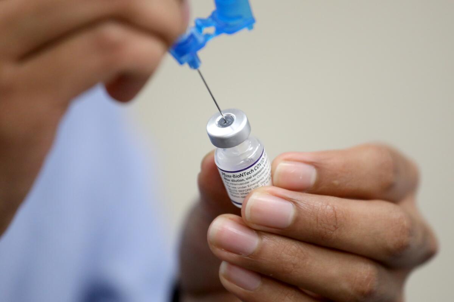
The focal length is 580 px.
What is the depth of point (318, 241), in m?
0.190
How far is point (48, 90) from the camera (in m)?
0.143
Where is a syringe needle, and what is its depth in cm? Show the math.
Location: (211, 94)
Endpoints: (197, 68), (226, 122)
Span in pixels = sqrt((226 - 197)**2 + (122 - 68)**2) = 61 px
Physical span ~ 1.9 cm
Distance = focal length * physical span / span in pixels = 580 * 1.9 / 61 = 18.1 cm
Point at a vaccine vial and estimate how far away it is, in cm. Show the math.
Location: (238, 154)
Endpoints: (224, 110), (250, 191)
Span in pixels = sqrt((250 - 224)**2 + (191 - 110)**2) = 85 px
Physical span ~ 2.6 cm
Distance = focal length * physical span / span in pixels = 580 * 2.6 / 85 = 17.7 cm
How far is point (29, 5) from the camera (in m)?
0.135
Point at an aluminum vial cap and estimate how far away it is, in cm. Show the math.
Location: (228, 128)
Endpoints: (208, 136), (248, 120)
Span in pixels = sqrt((248 - 208)**2 + (136 - 120)**2) = 43 px
Physical span ~ 1.3 cm
Distance = focal length * physical span / span in pixels = 580 * 1.3 / 43 = 17.5 cm
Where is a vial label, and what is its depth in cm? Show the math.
Location: (247, 179)
Endpoints: (227, 192), (269, 164)
Span in pixels = sqrt((269 - 227)**2 + (192 - 164)**2) = 50 px
Physical span ~ 1.6 cm
Distance = focal length * physical span / span in pixels = 580 * 1.6 / 50 = 18.6 cm
